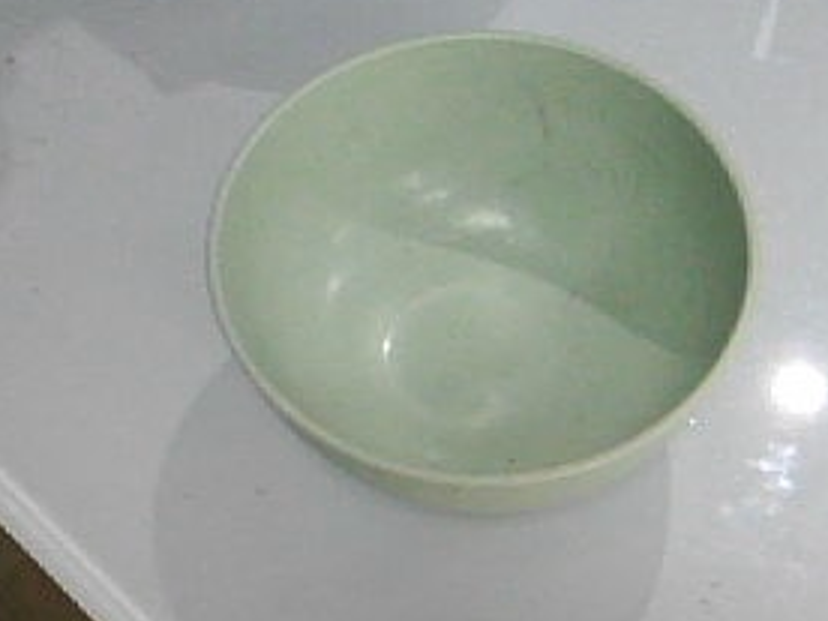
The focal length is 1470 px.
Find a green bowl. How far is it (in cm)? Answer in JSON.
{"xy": [481, 247], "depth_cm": 41.4}
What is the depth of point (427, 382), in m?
0.391
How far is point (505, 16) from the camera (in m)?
0.468
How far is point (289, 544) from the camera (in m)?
0.386
